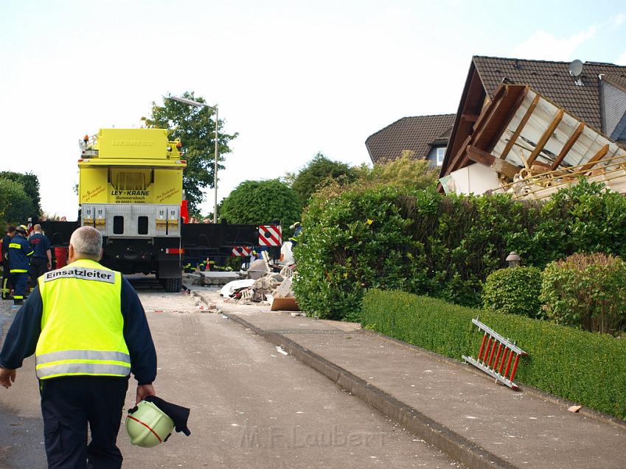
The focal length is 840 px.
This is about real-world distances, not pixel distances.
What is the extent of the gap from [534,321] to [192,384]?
392cm

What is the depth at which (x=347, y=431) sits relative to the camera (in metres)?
7.46

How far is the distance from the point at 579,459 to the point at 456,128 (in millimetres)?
23690

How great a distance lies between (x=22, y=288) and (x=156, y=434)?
14.5 meters

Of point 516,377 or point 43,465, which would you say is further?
point 516,377

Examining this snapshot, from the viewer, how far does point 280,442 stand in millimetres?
7031

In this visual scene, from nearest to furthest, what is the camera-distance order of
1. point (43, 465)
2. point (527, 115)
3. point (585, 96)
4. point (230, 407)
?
point (43, 465), point (230, 407), point (527, 115), point (585, 96)

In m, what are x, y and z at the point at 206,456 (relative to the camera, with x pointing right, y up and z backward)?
(-0.83, -1.73, -6.54)

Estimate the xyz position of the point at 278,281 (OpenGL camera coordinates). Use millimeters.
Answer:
(-873, -1188, -21188)

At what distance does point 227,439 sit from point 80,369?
273 centimetres

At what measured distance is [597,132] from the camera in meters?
21.0

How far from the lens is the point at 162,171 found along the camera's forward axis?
22.9 m

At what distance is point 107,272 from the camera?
194 inches

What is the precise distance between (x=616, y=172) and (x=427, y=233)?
178 inches

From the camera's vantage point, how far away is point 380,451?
22.3 feet

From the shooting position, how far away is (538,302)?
12.3m

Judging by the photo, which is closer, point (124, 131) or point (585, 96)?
point (124, 131)

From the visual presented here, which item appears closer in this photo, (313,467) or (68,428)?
(68,428)

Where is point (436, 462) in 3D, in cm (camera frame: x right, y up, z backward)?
(95, -176, -652)

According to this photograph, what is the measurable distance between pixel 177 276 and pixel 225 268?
658 centimetres

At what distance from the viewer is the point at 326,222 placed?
15.6 meters

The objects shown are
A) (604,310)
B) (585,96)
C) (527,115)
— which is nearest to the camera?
(604,310)

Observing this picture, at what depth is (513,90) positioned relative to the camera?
22295 mm
